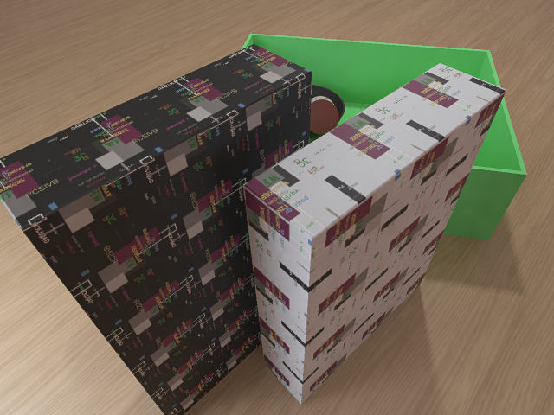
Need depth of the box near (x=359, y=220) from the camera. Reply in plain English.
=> Looks like 24.0 centimetres.
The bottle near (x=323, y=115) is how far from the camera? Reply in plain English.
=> About 57.3 centimetres from the camera.
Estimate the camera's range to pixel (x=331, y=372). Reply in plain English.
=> 42.2 centimetres from the camera.
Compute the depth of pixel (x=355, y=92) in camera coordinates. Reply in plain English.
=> I'd say 75.1 centimetres.
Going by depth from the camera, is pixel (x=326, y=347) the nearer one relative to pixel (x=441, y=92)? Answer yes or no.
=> No
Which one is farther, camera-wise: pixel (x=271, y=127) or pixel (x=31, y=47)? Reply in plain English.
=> Pixel (x=31, y=47) lies farther out.
